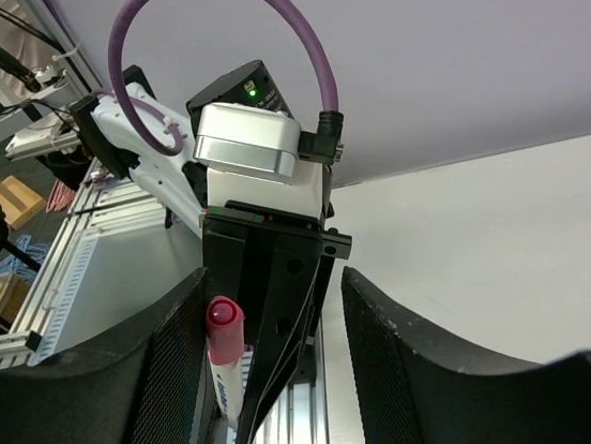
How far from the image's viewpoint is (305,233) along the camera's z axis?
0.203 metres

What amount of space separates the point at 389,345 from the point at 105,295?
2.502ft

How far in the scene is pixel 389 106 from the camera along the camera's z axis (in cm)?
71.4

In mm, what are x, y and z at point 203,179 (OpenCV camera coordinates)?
(-75, -35, 341)

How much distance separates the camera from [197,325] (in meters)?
0.123

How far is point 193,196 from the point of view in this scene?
47.0cm

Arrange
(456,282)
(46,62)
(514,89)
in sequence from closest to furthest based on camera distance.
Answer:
(456,282)
(514,89)
(46,62)

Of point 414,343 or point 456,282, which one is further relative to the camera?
point 456,282

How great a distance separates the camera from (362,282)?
12.9 cm

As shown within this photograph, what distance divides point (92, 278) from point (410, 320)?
0.809 metres

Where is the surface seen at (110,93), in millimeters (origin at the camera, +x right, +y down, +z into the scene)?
(-203, -141, 450)

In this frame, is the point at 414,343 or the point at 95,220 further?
the point at 95,220

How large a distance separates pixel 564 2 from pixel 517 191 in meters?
0.269

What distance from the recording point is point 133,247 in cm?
81.5

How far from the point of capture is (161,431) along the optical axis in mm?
87

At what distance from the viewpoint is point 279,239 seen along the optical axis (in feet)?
0.655

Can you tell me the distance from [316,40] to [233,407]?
0.550 ft

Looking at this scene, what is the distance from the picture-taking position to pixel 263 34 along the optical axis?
0.620 metres

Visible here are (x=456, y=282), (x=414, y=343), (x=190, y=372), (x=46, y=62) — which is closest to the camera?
(x=414, y=343)

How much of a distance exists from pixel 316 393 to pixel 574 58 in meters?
0.631

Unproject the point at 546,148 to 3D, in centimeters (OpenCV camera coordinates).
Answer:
(41.3, -12.1, 69.9)

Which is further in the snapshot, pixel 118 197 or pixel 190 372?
pixel 118 197

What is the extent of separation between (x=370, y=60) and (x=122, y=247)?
57.8cm
